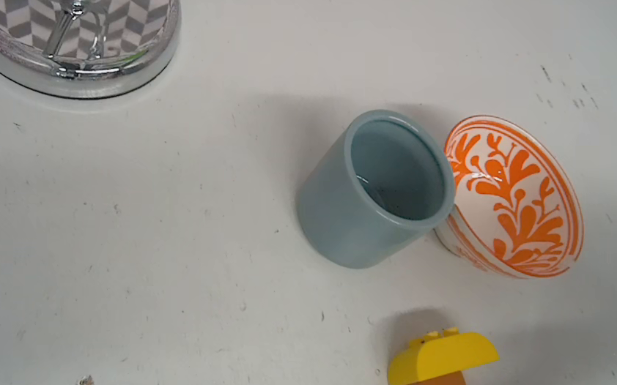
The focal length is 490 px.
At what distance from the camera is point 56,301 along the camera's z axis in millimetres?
251

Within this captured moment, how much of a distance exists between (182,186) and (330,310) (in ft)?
0.396

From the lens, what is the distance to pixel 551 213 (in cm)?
39.4

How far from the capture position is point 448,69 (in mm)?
486

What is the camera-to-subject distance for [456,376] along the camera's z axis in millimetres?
313

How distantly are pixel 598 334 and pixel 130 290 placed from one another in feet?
1.173

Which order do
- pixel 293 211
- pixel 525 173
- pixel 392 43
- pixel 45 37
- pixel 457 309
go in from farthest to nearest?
1. pixel 392 43
2. pixel 525 173
3. pixel 457 309
4. pixel 293 211
5. pixel 45 37

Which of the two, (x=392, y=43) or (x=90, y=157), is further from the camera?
(x=392, y=43)

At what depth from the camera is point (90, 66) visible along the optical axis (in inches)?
11.57

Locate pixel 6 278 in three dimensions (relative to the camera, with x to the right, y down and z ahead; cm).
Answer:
(-16.1, 4.4, 24.5)

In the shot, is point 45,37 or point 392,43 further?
point 392,43

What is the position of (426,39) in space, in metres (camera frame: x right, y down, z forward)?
(0.111, -0.140, 0.492)

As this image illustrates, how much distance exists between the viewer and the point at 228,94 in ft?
1.184

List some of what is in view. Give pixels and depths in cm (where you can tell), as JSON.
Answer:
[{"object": "blue-grey glazed cup", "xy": [374, 188]}, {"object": "chrome wire rack", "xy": [67, 5]}, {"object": "orange-patterned bowl", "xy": [514, 195], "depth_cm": 40.7}]

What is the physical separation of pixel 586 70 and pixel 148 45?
1.631 feet

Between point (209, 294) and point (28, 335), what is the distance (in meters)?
0.100

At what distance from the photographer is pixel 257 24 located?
0.403m

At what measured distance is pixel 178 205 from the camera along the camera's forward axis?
1.005ft
